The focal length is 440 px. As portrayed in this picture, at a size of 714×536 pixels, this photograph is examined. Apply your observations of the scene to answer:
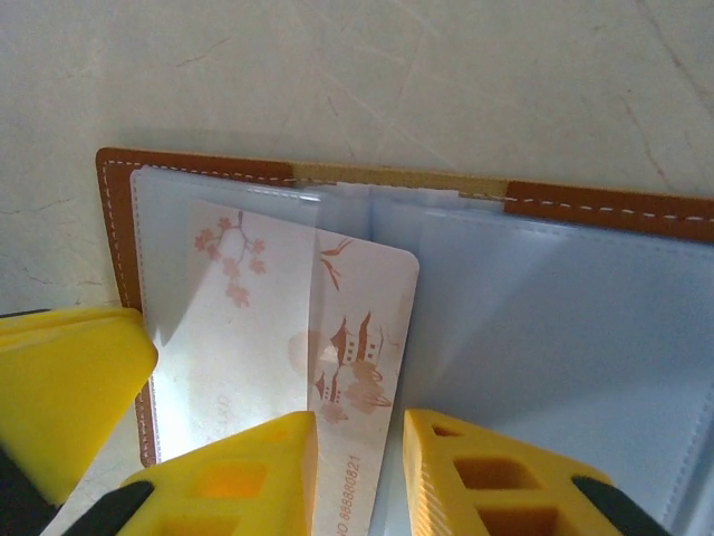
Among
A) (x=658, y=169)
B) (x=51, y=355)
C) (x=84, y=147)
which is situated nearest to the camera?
(x=658, y=169)

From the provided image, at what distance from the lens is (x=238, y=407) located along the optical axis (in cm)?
11.6

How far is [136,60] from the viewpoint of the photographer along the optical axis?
4.23 inches

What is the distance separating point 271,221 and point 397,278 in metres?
0.030

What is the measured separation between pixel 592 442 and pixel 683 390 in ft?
0.061

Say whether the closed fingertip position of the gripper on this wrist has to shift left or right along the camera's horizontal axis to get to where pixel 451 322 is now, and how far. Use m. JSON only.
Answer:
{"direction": "right", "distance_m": 0.019}

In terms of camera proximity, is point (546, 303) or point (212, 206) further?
point (212, 206)

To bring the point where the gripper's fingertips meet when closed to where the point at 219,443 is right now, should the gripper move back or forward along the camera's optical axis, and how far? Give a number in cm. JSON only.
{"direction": "back", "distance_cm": 1.8}

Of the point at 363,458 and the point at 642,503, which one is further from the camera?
the point at 363,458

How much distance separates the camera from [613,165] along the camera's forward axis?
2.94 inches

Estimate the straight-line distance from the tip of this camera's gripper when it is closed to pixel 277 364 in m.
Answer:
0.026

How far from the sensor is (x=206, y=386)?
4.68 inches

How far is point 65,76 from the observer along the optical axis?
0.386 ft

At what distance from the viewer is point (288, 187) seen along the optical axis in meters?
0.097

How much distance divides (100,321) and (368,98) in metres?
0.087

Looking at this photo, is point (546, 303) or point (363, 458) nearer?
point (546, 303)

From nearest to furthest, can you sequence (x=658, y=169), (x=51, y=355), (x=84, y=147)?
(x=658, y=169) < (x=51, y=355) < (x=84, y=147)

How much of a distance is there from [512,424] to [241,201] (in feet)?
0.245

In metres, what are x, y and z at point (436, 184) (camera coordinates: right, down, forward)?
(0.017, -0.017, 0.087)

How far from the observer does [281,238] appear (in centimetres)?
9.6

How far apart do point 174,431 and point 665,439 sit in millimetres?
124

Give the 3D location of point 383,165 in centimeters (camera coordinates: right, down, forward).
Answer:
(0.6, -2.1, 9.0)

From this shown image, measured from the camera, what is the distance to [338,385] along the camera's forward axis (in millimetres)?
100

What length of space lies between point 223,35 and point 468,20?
0.175ft

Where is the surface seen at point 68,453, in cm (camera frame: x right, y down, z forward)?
(-6.0, 3.9, 9.2)

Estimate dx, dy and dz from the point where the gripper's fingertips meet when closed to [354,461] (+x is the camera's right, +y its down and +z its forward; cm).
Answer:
(-0.1, 1.2, 1.4)

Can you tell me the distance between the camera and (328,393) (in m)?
0.102
